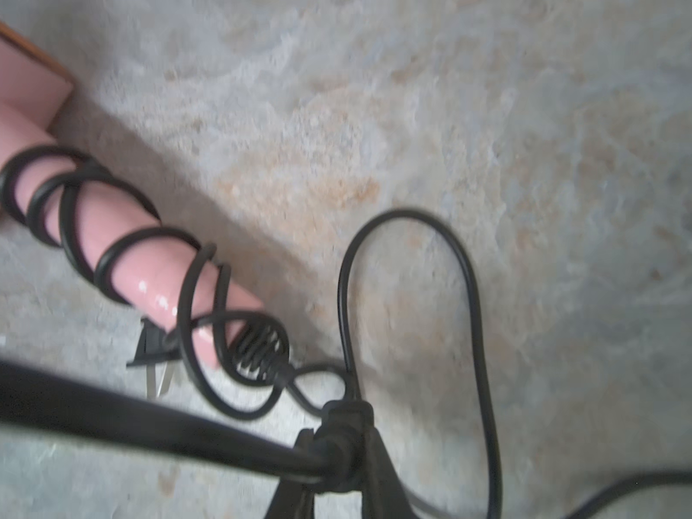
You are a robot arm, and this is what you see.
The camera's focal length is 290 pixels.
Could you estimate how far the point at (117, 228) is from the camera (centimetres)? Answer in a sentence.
From the viewpoint of this photo, the point at (117, 228) is 12.4 cm away.
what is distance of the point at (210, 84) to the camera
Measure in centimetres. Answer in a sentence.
From the lens, the point at (210, 84) is about 17.2 cm away.
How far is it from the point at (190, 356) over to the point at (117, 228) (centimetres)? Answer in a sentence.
From the point at (190, 356) to the point at (117, 228) it is 6.6 cm.
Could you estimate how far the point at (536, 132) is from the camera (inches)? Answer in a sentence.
In camera coordinates, the point at (536, 132) has a depth of 5.8 in.
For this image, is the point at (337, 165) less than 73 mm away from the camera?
no
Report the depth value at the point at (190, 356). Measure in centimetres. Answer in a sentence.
The point at (190, 356) sits 10.2 cm from the camera.
